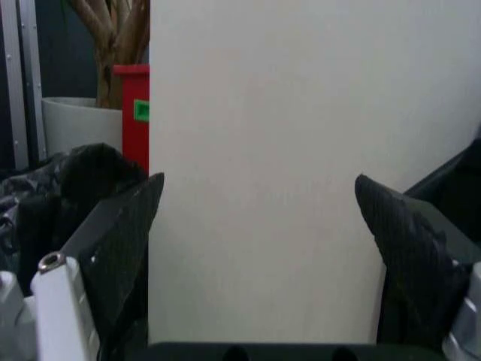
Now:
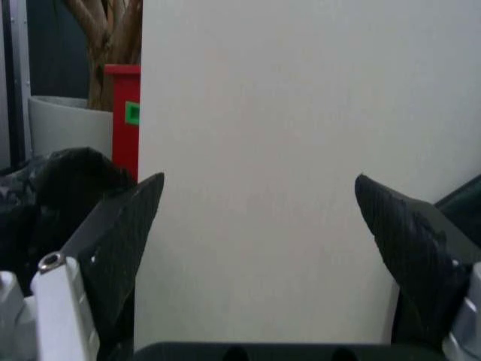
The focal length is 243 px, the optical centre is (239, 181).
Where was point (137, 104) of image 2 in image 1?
[145, 102]
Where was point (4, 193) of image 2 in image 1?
[34, 186]
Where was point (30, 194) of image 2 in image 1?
[55, 186]
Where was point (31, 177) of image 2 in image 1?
[56, 171]
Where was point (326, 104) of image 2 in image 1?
[321, 96]
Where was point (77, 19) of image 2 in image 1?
[85, 22]
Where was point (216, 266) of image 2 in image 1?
[223, 249]
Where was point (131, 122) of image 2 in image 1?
[140, 118]
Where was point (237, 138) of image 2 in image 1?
[240, 131]
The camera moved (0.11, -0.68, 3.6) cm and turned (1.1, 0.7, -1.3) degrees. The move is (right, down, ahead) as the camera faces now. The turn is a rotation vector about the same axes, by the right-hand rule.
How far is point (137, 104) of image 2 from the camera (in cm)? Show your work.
In image 1: (145, 102)
Lens distortion: small, but non-square pixels can throw off triangulation
Depth by eye ≈ 57.9 cm
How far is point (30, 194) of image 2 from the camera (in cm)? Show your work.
In image 1: (55, 186)
Lens distortion: small
With the camera's turn undone = (55, 186) rotated by (-1.1, -0.7, 1.3) degrees = (50, 186)
Shift in x = 50 - 30 = 20 px
Pixels from centre = 50 - 239 = -189 px
Depth = (focal length * move right - pixels from centre * move ahead) / shift = (243 * 0.11 - (-189) * 3.6) / 20 = (26.73 - (-680.4)) / 20 = 707.13 / 20 = 35.4 cm
